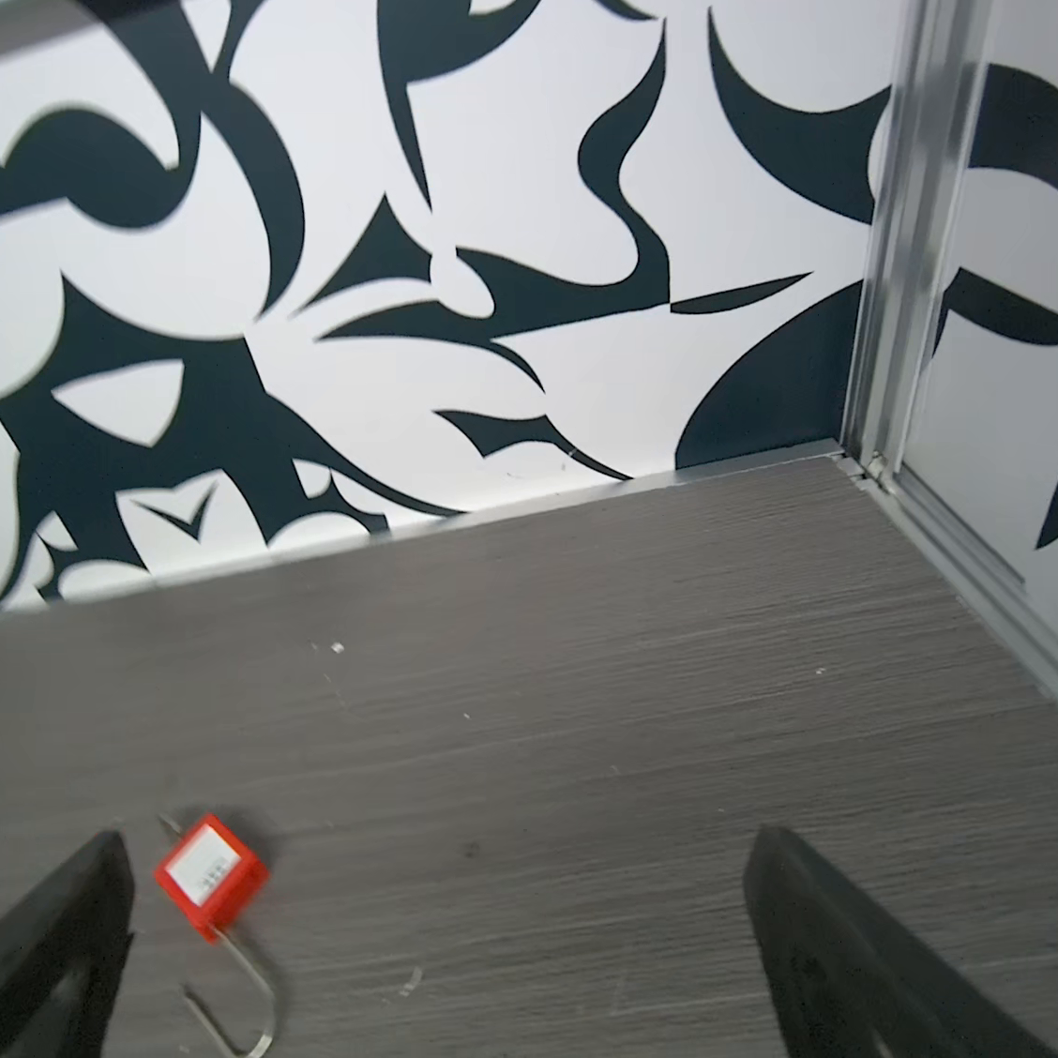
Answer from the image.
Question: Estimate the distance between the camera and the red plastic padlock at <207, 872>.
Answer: around 328 mm

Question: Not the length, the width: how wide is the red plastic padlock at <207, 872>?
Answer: around 48 mm

